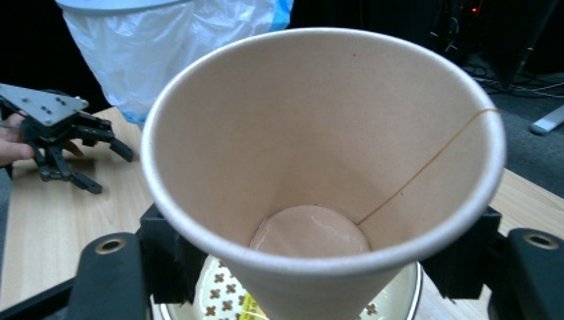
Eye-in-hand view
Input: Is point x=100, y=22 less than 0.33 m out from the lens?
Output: yes
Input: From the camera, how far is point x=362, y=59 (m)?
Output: About 0.090 m.
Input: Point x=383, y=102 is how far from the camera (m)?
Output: Approximately 0.092 m.
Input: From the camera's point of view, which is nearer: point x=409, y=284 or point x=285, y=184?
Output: Point x=285, y=184 is nearer the lens.
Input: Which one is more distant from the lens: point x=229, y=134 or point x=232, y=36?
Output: Farther: point x=232, y=36
